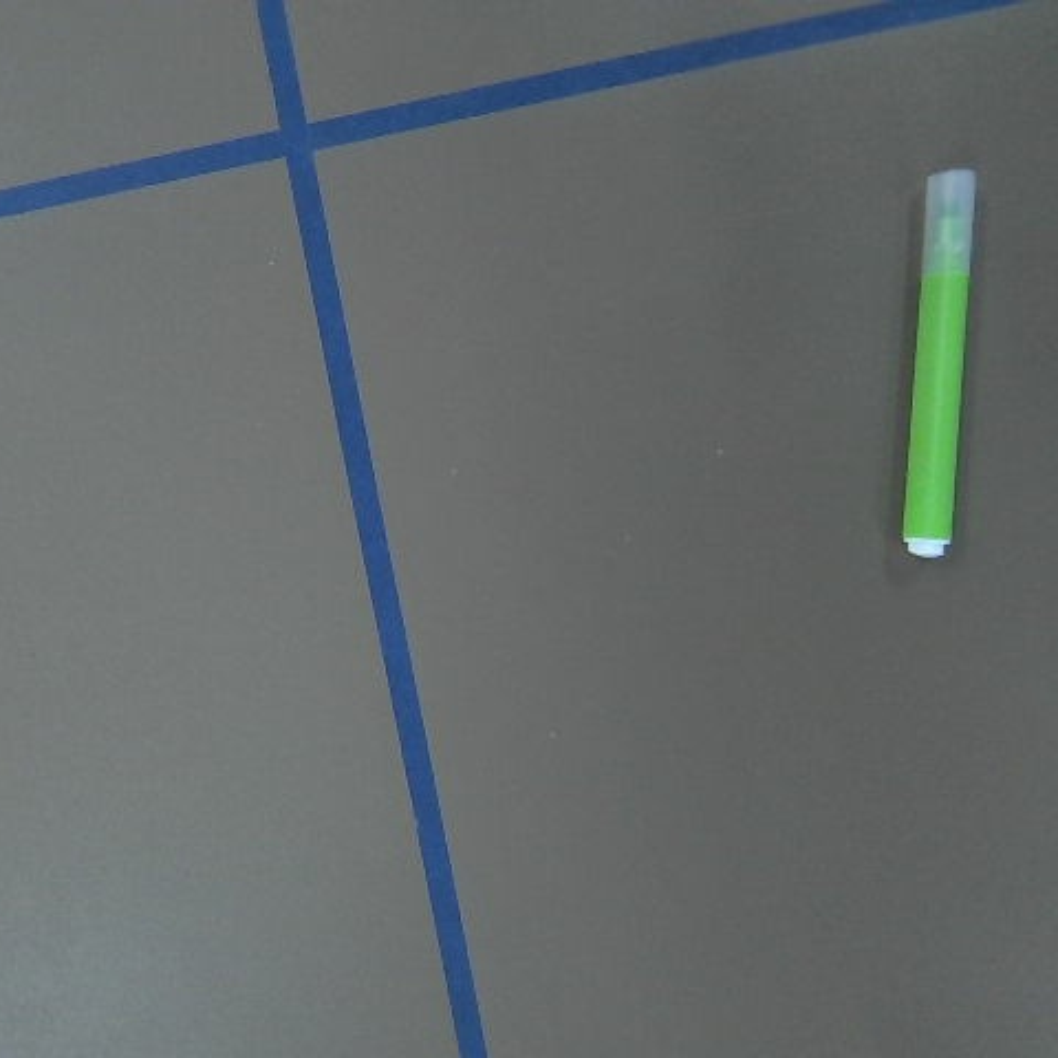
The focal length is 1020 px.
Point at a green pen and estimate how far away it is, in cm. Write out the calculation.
Location: (933, 435)
Edges: (925, 557), (952, 170)
Span in pixels = √((952 - 925)² + (557 - 170)²) = 388 px
Physical span ≈ 13.6 cm
Depth = focal length × physical span / span in pixels = 1020 × 13.6 / 388 = 35.8 cm
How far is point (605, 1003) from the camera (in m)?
0.387
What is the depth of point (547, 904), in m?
0.386
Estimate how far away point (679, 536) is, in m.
0.377
